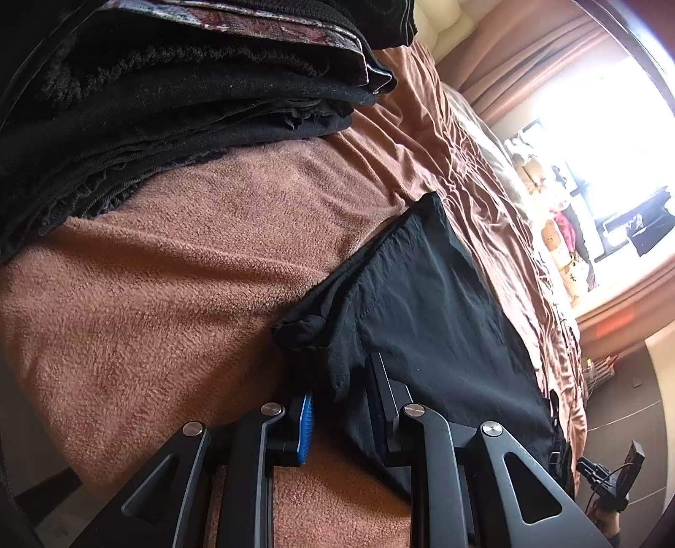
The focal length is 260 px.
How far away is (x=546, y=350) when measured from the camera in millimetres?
464

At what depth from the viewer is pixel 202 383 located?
0.081 metres

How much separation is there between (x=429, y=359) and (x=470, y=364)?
61mm

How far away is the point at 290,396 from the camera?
3.50 inches

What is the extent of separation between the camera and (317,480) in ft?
0.287

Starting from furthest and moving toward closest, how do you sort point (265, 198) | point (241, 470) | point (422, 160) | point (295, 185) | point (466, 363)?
point (422, 160)
point (466, 363)
point (295, 185)
point (265, 198)
point (241, 470)

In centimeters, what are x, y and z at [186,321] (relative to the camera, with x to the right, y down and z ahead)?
(-5.7, 1.0, 8.5)

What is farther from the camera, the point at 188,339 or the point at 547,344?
the point at 547,344

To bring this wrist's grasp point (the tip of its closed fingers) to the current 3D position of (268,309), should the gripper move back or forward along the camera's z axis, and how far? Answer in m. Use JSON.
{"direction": "back", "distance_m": 0.022}

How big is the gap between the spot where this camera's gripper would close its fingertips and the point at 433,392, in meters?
0.076

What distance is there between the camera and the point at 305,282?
123 millimetres

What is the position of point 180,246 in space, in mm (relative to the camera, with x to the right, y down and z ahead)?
(-61, -18, 86)

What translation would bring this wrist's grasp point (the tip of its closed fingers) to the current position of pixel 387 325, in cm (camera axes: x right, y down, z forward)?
(2.9, -1.5, 2.4)

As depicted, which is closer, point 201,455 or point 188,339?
point 201,455

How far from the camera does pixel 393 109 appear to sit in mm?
313

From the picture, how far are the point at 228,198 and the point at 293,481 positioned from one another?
0.457ft

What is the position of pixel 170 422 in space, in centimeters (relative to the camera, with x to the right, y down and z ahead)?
(-5.8, 4.5, 6.8)

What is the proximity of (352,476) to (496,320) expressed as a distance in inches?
9.46

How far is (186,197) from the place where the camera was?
0.109 metres

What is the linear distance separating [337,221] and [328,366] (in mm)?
107

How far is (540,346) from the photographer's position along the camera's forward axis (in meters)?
0.439

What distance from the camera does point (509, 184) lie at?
0.747m

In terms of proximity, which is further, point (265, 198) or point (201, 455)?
point (265, 198)

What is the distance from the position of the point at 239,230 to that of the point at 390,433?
0.365 ft

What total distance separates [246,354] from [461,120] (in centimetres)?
99.5

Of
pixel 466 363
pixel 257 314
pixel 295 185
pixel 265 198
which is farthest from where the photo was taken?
pixel 466 363

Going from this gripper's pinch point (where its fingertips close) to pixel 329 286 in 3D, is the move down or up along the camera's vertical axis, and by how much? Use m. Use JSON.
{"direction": "up", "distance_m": 0.038}
